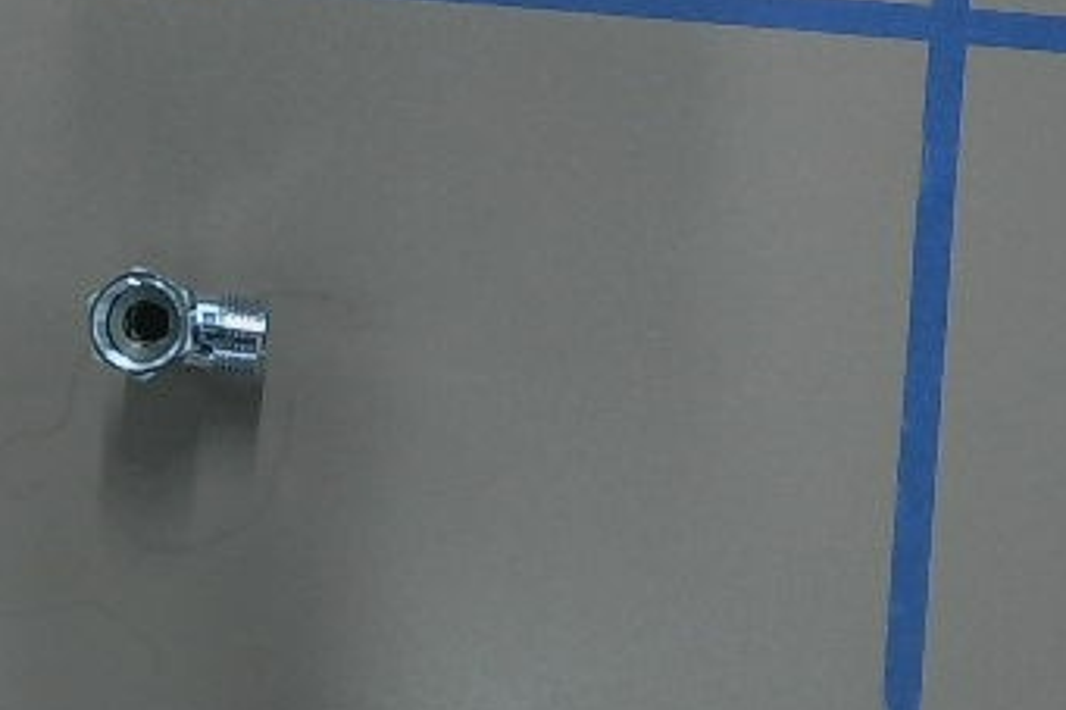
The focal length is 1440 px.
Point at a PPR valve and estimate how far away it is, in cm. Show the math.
Pixel: (151, 326)
Endpoints: (89, 323), (267, 323)
Span in pixels = 267 - 89 = 178 px
Actual span: about 4.5 cm
Distance = focal length * actual span / span in pixels = 1440 * 4.5 / 178 = 36.4 cm
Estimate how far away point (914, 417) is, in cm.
38.8
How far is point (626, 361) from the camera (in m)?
0.392
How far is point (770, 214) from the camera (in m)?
0.394
